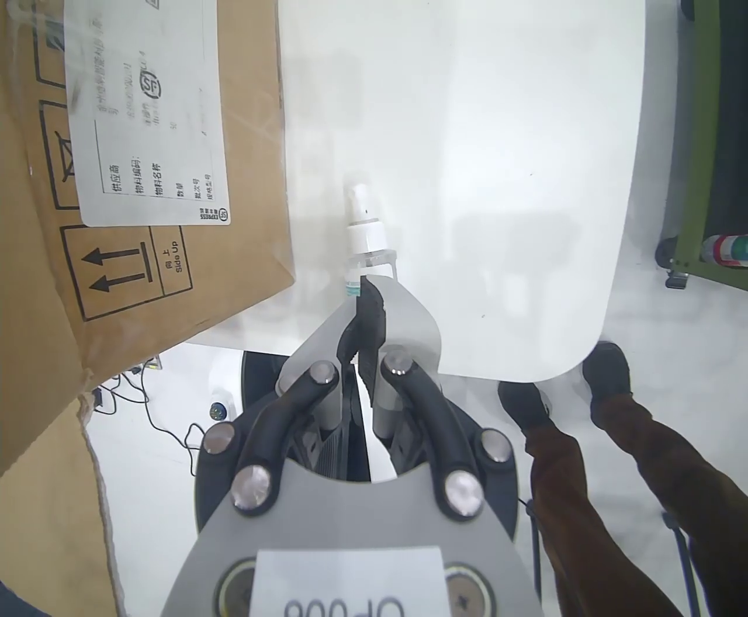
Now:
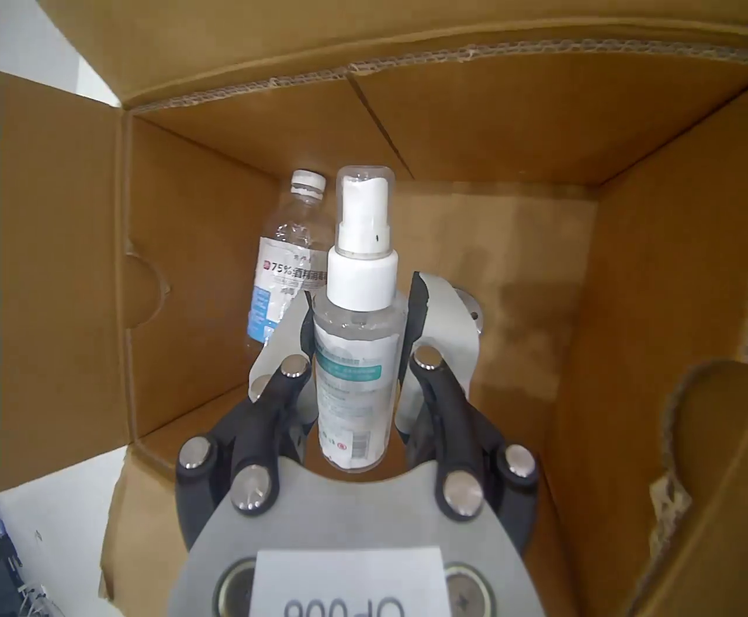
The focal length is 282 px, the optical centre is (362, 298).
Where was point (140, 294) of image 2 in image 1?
out of view
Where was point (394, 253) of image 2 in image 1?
moved
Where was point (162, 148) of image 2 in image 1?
out of view
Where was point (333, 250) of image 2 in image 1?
moved
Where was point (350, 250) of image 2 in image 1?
moved
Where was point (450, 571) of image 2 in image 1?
on the gripper
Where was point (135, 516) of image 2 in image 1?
out of view
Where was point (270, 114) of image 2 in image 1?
out of view
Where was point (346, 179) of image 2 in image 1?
moved
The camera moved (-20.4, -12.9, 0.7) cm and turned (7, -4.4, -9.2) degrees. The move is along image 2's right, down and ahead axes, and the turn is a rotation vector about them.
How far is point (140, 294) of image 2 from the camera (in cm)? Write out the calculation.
In image 1: out of view, so can't triangulate
Estimated depth ≈ 19.0 cm
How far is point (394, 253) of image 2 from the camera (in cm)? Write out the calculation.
In image 1: it moved, so can't triangulate
Estimated depth ≈ 10.0 cm
